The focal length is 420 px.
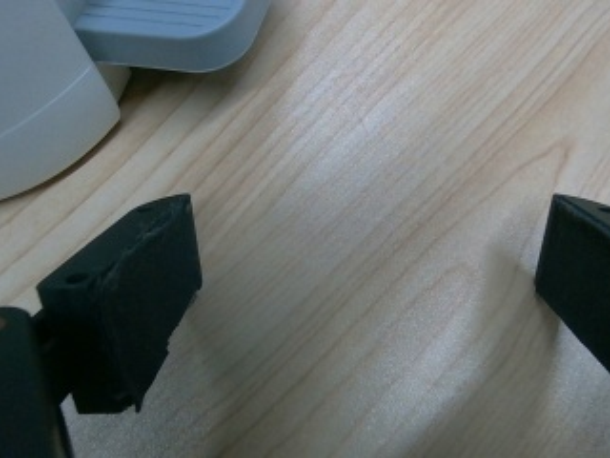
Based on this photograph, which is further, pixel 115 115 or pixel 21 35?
pixel 115 115

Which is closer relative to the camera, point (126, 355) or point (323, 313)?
point (126, 355)

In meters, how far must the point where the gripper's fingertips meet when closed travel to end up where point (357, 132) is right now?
0.031

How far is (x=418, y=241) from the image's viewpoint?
10.4cm

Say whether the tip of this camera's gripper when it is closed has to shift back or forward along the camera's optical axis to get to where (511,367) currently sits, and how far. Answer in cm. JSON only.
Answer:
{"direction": "back", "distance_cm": 2.0}

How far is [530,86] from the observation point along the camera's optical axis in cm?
12.1

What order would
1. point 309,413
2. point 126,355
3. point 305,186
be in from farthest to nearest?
1. point 305,186
2. point 309,413
3. point 126,355

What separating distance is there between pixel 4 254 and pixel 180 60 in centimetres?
6.6

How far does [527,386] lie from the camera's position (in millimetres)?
89

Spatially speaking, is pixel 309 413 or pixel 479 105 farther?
pixel 479 105

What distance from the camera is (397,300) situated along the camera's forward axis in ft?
0.323

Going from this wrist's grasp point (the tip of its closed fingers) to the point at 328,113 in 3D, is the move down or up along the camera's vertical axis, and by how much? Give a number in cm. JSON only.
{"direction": "up", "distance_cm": 3.6}

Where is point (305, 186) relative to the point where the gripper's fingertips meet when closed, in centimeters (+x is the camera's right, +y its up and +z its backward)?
(-1.9, 1.4, -0.2)

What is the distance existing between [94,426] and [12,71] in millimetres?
76

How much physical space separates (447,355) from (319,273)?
36mm

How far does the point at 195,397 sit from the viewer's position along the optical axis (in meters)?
0.093

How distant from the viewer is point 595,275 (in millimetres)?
67

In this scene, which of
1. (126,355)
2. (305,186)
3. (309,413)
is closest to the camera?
(126,355)

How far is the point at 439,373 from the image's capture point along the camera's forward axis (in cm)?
9.1

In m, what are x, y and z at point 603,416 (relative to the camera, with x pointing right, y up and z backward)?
(0.066, -0.041, -0.085)

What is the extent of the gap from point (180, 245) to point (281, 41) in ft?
0.268

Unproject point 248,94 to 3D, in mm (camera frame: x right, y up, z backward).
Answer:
(-17, 40, -127)

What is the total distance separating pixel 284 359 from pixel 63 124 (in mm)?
78

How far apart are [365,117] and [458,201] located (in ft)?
0.121

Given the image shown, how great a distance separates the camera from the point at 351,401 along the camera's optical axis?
9.0cm

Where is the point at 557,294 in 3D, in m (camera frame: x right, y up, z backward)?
(0.052, -0.013, -0.080)

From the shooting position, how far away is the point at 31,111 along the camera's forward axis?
98 mm
